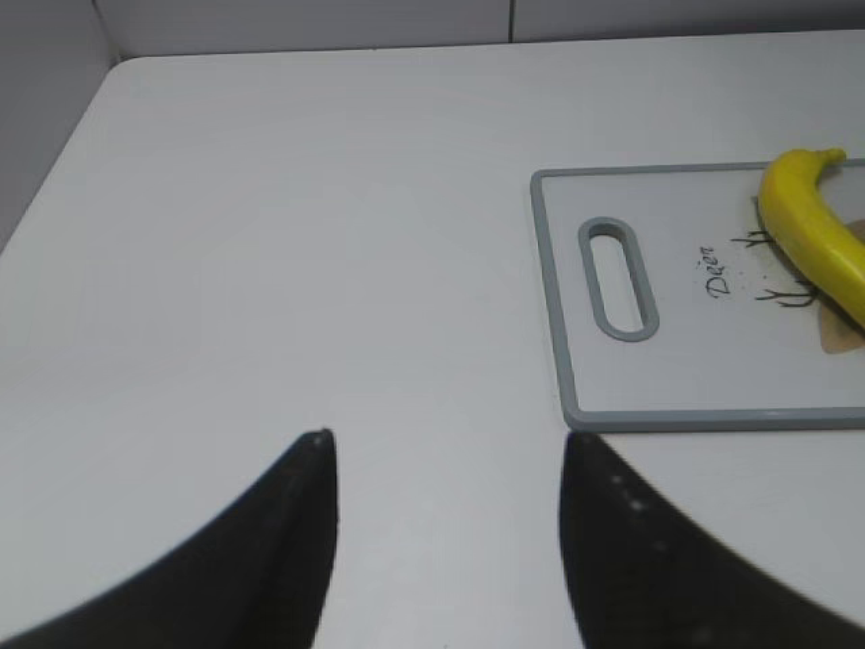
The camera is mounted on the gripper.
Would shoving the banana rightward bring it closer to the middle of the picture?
no

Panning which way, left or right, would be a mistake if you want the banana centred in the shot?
left

